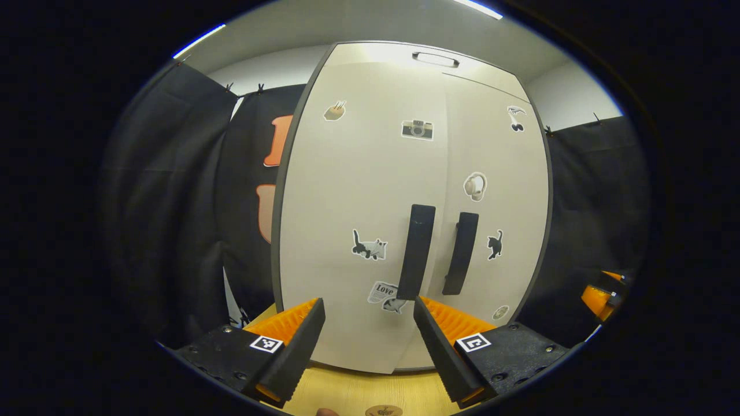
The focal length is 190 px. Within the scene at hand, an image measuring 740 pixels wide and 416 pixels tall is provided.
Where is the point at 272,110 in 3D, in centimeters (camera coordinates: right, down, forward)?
(-52.8, -62.5, 76.2)

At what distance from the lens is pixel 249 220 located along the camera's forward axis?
2.481 feet

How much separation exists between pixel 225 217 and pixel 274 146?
45.9 centimetres

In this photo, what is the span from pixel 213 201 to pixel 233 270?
40.1cm

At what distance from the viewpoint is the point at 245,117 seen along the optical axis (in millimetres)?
748

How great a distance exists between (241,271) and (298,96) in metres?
1.081

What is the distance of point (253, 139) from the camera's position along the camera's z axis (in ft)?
2.468

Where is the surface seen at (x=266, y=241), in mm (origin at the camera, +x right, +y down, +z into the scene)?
(-478, 163, 760)

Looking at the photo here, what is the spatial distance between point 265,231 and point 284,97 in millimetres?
831

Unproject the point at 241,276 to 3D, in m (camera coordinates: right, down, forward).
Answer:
(-0.651, 0.378, 0.723)

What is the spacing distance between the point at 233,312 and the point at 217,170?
2.846 feet

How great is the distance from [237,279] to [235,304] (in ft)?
0.623

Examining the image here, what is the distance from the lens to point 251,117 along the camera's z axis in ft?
2.491

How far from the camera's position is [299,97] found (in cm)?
76.4

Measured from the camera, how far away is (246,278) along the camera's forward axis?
2.412 ft

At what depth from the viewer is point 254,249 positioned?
768 millimetres

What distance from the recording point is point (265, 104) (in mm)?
769

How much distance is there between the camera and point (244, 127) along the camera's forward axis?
0.746 m
